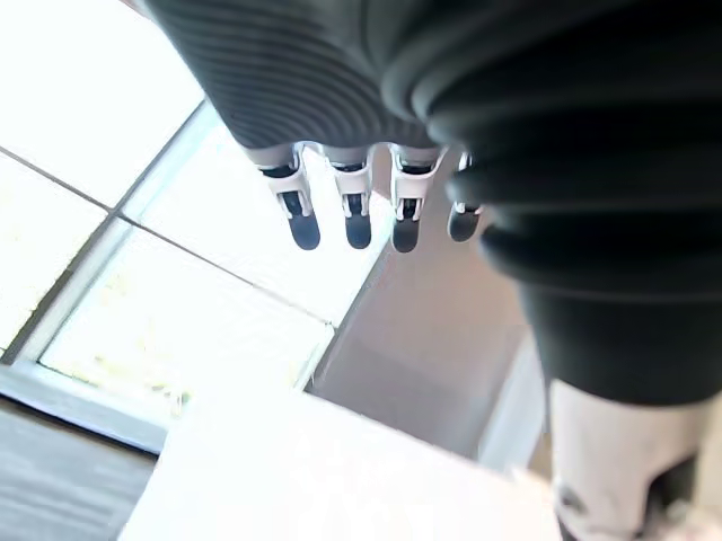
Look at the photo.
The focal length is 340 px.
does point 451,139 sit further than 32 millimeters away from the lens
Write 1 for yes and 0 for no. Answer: 1
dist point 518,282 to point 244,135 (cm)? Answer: 8.0
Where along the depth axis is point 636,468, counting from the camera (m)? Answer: 0.078
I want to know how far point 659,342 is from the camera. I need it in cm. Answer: 6.7
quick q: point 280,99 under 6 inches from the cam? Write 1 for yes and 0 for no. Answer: 1
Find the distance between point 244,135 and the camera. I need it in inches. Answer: 3.7
